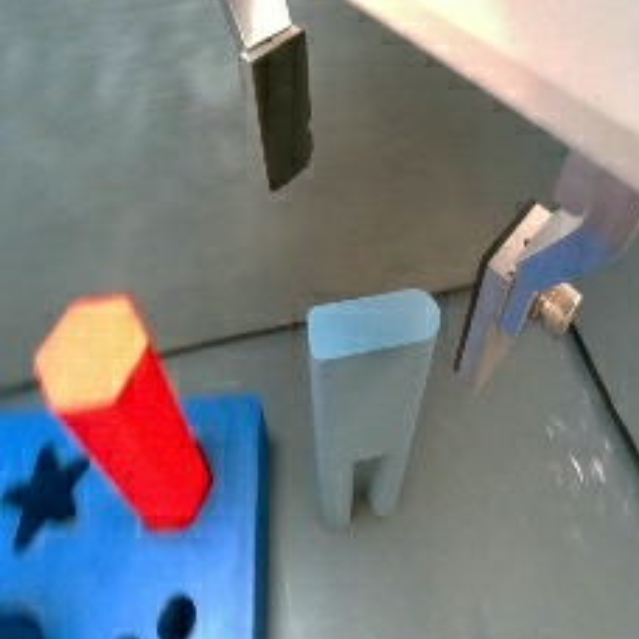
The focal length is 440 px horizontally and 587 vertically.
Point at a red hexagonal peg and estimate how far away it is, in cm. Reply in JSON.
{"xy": [99, 371], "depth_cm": 15.8}
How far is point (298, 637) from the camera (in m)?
0.26
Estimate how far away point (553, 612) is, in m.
0.27
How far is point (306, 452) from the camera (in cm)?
30.8
